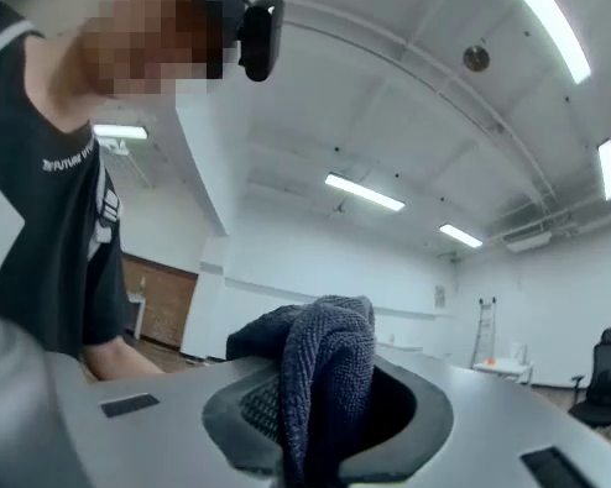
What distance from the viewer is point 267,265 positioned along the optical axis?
337.0 cm

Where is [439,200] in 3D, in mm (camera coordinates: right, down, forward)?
(2433, -827, 2867)

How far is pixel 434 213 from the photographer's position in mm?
3167

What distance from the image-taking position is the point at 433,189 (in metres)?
2.713

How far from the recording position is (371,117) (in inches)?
79.05

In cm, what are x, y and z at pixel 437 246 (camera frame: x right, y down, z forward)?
(330.1, 3.9, 401.3)

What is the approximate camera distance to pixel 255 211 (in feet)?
11.673

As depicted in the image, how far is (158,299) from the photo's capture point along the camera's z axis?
290.1 cm

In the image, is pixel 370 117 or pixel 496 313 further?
pixel 496 313

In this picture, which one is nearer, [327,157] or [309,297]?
[327,157]

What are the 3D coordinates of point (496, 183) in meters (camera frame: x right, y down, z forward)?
(3.092, -1.057, 2.077)

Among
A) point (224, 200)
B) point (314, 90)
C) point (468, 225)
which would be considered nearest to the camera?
point (314, 90)

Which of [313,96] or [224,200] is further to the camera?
[224,200]

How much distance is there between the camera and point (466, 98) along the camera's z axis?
4.337 feet

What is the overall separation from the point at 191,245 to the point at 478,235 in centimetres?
594.0

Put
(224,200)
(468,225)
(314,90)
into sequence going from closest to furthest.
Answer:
(314,90), (224,200), (468,225)

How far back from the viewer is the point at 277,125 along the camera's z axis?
2.404m

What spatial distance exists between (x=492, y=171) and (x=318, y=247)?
332.6 cm

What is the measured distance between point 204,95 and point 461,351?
20.673 ft

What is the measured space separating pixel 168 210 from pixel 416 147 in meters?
4.368

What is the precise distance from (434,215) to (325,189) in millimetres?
2274

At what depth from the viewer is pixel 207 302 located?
2945mm

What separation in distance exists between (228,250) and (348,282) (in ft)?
7.518
